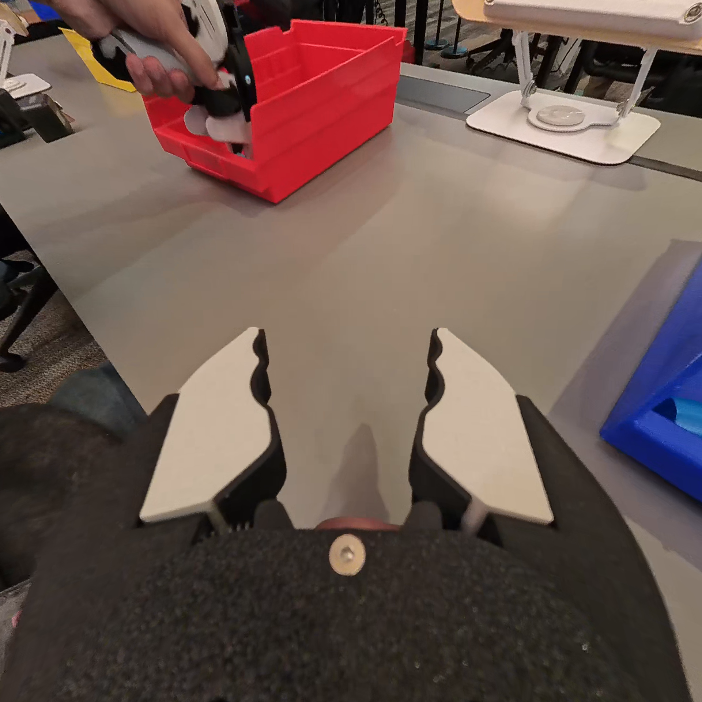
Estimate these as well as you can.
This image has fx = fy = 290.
Query: Distance of the counter at (380, 246) relative to point (617, 370) (meters)? A rough figure will do.
Result: 0.23 m
Query: What depth does the camera see the counter at (380, 246) at (meters)? A rough figure will do.
Result: 0.32 m
Query: If I drew a straight line from point (671, 266) to point (695, 122), how long would it be (meters)? A rough figure will do.
Result: 0.34 m
Query: Camera-to-point (637, 148) range (meters)? A rough figure will do.
Result: 0.38 m
